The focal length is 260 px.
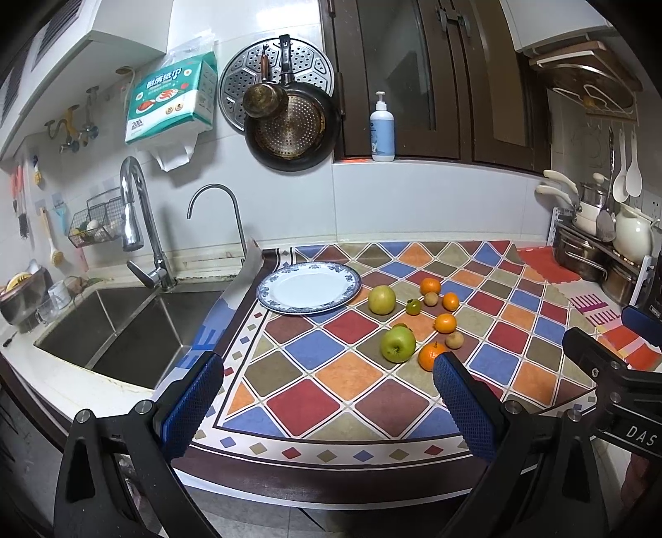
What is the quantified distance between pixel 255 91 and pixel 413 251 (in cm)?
53.8

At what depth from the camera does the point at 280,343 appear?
1.287 ft

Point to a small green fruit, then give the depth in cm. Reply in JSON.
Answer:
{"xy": [413, 306], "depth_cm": 42.3}

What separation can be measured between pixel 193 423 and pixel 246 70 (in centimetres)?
70.2

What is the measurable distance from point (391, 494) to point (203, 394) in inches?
8.24

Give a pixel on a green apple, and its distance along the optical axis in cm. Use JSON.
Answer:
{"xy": [397, 344], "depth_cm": 32.1}

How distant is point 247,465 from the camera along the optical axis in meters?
0.207

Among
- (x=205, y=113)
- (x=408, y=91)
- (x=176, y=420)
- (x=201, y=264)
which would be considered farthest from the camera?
(x=201, y=264)

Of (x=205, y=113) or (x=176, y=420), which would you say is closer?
(x=176, y=420)

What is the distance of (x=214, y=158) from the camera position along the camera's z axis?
1.847 ft

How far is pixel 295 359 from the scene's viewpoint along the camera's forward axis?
35.8 centimetres

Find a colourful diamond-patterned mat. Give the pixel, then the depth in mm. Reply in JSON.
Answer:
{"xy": [331, 360], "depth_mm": 353}

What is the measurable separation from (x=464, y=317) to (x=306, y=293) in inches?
12.39

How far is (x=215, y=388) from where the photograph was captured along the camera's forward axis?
0.309ft

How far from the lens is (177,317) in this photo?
51.5cm

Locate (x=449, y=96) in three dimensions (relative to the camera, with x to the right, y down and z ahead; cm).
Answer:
(34.1, -52.2, 51.5)

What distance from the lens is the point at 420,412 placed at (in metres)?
0.257

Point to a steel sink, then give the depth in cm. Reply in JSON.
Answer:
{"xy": [120, 327], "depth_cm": 47.3}

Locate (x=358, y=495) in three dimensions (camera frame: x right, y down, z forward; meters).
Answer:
(0.029, 0.201, 0.175)

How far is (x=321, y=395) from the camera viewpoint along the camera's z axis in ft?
0.980

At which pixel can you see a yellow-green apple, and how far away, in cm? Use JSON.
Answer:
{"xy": [382, 299], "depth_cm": 42.4}

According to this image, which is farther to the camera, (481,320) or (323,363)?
(481,320)
